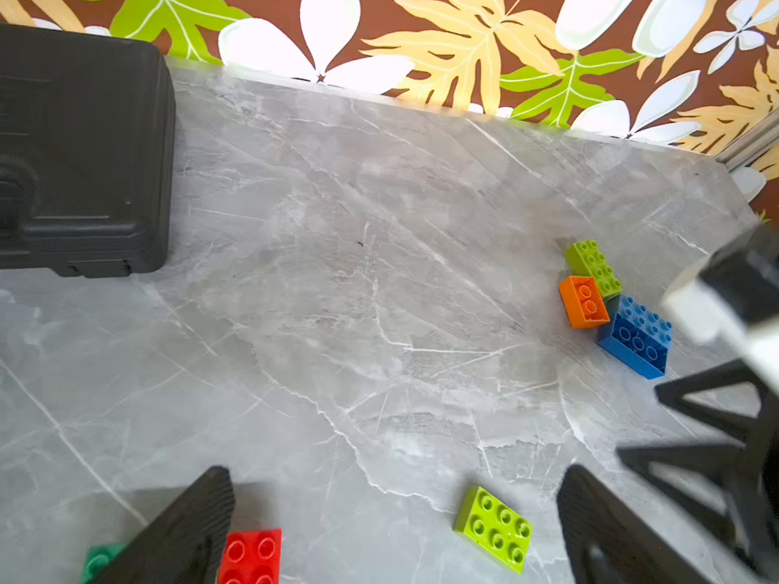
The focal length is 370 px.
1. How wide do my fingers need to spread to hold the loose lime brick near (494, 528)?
Approx. 32 millimetres
